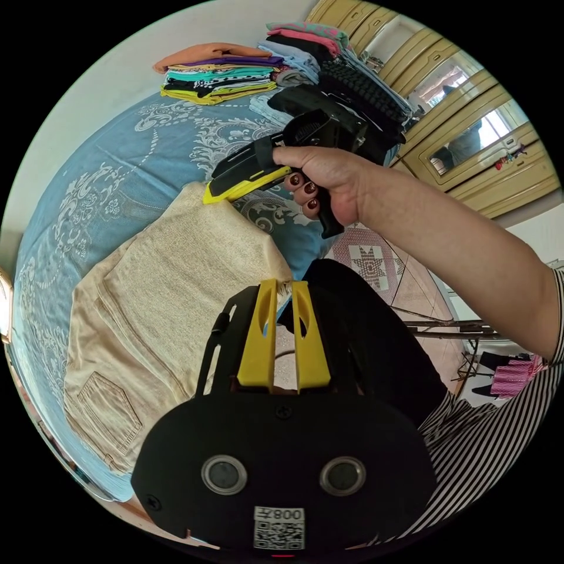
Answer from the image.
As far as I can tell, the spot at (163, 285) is 27 centimeters from the camera.
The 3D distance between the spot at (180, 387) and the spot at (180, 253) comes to 27 centimeters.
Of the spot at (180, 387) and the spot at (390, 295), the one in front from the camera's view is the spot at (180, 387).
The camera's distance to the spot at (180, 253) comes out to 28 centimeters.
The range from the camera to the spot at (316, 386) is 6 centimeters.
